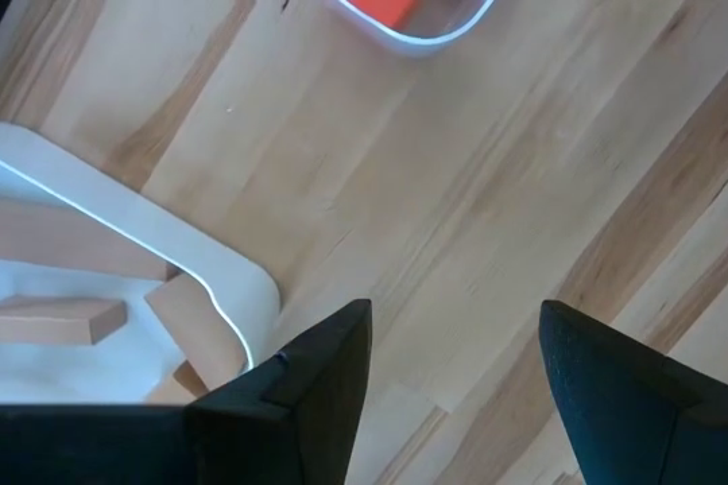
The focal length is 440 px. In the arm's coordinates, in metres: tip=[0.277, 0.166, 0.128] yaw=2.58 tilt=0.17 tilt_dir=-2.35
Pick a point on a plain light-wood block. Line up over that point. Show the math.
Plain light-wood block: at (30, 321)
Going straight down, the gripper lands at: (432, 235)
Offset right in the image ≈ -0.206 m
Offset up in the image ≈ -0.037 m
Image right, in the arm's axes = (cos(yaw), sin(yaw)) = (cos(2.58), sin(2.58)) = (-0.846, 0.533)
Image up, in the arm's axes = (-sin(yaw), cos(yaw)) = (-0.533, -0.846)
Move = offset right · image right + offset up · image up = -0.206 · (-0.846, 0.533) + (-0.037) · (-0.533, -0.846) = (0.194, -0.078) m
Goal = tip + move = (0.277, 0.166) + (0.194, -0.078) = (0.471, 0.088) m
Length of the move = √(0.194² + (-0.078)²) = 0.209 m
Already lined up (within 0.02 m)? 0.209 ≥ 0.02, so no
